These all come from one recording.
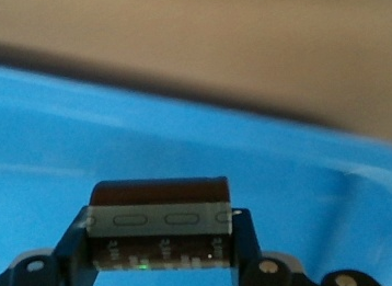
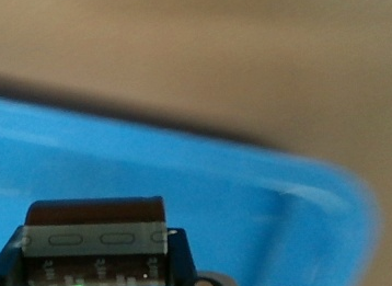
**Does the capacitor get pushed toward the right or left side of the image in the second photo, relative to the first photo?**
left

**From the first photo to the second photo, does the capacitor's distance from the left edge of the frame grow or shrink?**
shrink

